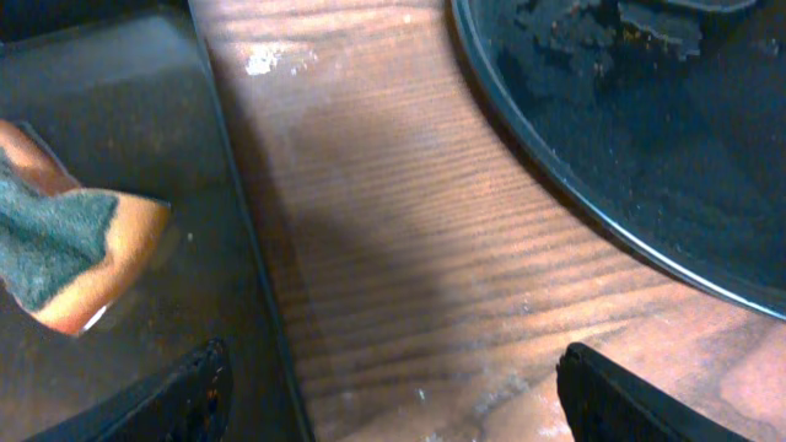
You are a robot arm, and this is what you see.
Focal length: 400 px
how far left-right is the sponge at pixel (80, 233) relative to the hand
4.4 in to the left

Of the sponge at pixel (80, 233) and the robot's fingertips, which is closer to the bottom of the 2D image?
the robot's fingertips

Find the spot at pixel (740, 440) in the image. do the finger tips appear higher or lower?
higher

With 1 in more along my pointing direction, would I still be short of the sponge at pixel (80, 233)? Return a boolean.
true

